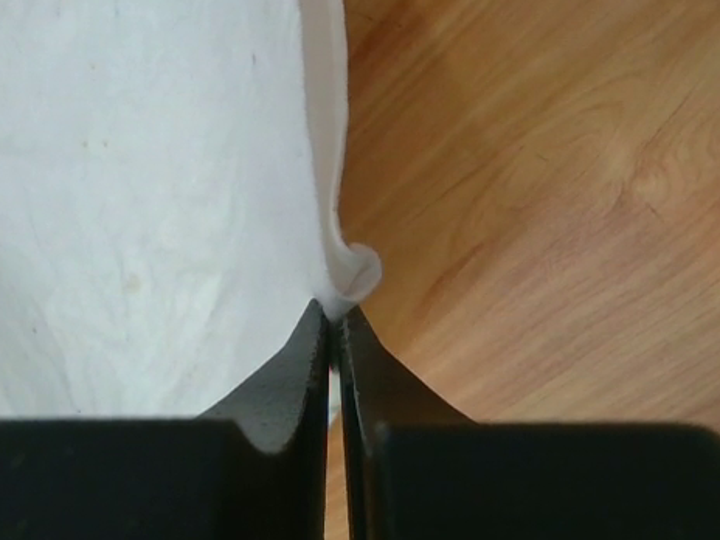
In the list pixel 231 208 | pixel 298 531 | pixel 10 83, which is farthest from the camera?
pixel 10 83

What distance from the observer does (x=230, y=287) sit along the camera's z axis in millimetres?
332

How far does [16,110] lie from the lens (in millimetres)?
388

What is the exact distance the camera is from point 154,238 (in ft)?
1.160

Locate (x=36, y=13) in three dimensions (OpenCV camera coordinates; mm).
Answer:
(-194, -153, 341)

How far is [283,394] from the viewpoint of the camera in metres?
0.087

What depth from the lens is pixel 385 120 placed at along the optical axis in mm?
243

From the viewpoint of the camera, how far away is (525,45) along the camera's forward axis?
204 mm

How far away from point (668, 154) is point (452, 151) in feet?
0.246

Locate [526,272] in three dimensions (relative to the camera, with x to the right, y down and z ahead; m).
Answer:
(0.064, 0.001, 0.235)

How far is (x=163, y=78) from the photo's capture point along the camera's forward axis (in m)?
0.303

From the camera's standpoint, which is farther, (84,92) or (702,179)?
(84,92)

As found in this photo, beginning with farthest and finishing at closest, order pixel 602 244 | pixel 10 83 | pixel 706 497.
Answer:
pixel 10 83
pixel 602 244
pixel 706 497

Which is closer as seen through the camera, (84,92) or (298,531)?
(298,531)

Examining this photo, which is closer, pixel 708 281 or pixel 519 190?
pixel 708 281

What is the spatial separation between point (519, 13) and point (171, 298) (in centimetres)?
25.7

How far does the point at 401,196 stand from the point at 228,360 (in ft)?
0.535

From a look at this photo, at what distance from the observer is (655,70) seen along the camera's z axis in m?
0.186

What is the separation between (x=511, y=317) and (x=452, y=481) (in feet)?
0.719

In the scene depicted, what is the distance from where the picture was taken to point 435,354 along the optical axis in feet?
0.896

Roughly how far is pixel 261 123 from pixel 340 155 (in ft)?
0.159

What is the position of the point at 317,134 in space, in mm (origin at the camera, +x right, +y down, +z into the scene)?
(-19, -59, 260)

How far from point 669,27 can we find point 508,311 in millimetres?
117
